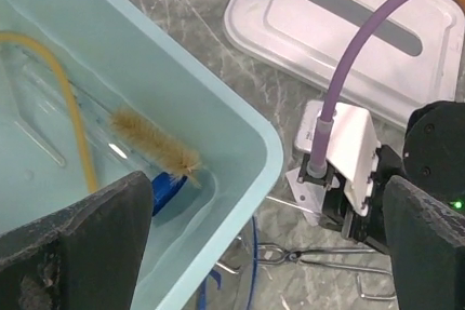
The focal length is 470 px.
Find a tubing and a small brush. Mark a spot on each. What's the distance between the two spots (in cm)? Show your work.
Tubing: pixel (4, 37), depth ~ 39.4 cm
Small brush: pixel (142, 134), depth ~ 37.4 cm
Gap in the image plane ~ 14.9 cm
Depth gap = 39.4 - 37.4 = 2.0 cm
Straight-line distance = sqrt(gap in the image plane**2 + depth gap**2) = sqrt(14.9**2 + 2.0**2) = 15.0 cm
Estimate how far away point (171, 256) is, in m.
0.36
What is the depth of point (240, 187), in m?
0.31
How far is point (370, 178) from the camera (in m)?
0.34
